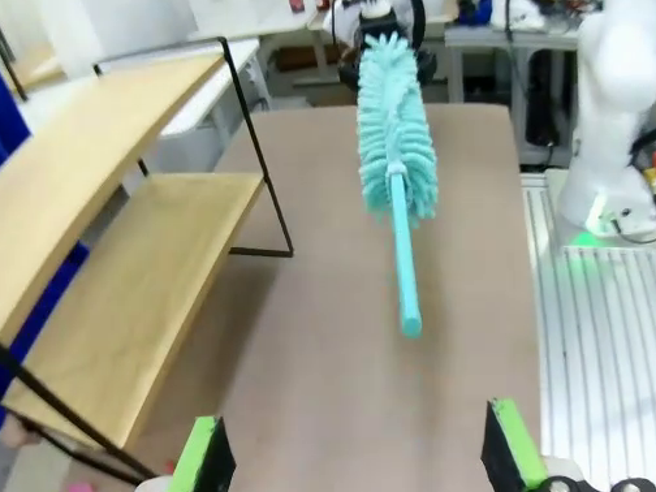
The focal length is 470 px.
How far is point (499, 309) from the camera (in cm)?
60.5
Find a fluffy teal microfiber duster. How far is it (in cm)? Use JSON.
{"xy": [398, 173], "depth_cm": 36.9}
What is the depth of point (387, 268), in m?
0.690
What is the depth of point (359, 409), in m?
0.552
